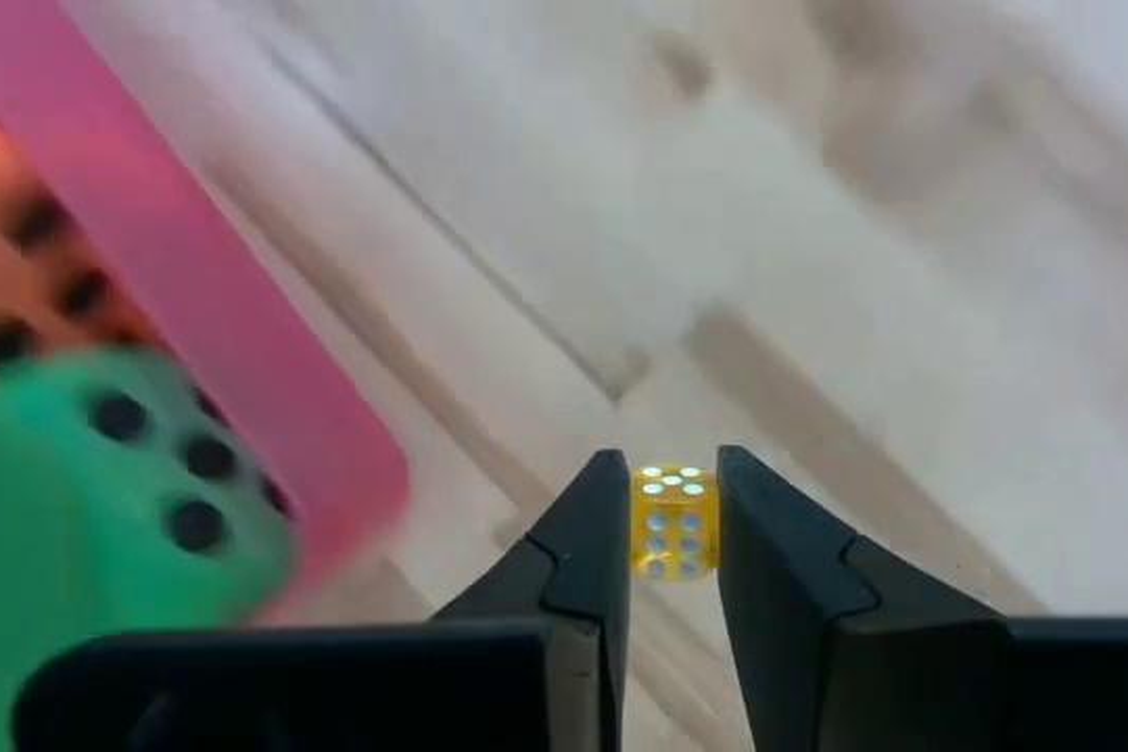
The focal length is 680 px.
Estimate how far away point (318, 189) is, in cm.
21.7
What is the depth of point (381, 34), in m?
0.21
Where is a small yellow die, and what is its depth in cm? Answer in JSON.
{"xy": [673, 519], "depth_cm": 10.0}
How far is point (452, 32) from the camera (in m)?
0.21
